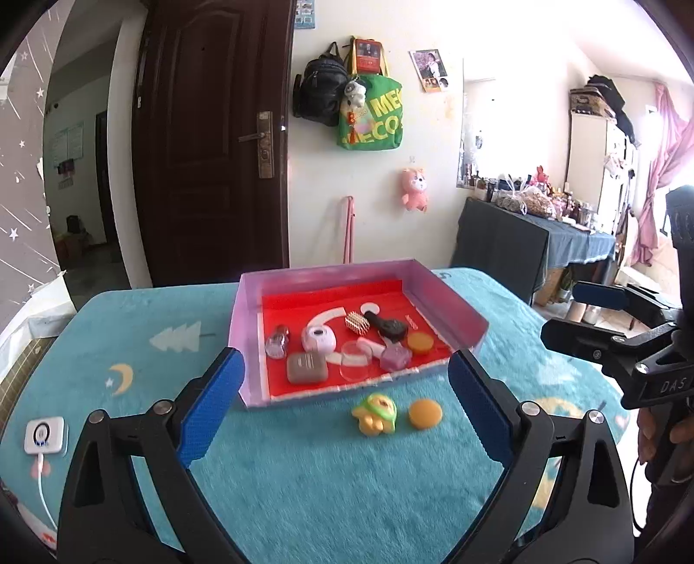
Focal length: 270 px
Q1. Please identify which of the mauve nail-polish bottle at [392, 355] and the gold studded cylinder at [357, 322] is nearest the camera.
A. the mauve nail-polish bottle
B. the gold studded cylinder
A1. A

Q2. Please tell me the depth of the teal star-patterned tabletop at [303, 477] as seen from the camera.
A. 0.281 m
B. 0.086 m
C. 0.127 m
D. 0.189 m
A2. D

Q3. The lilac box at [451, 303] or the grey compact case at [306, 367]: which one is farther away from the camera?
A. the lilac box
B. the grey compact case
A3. A

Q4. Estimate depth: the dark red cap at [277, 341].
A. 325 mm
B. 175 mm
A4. A

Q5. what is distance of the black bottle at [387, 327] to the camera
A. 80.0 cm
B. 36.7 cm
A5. B

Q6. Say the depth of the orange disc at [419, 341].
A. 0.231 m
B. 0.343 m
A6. B

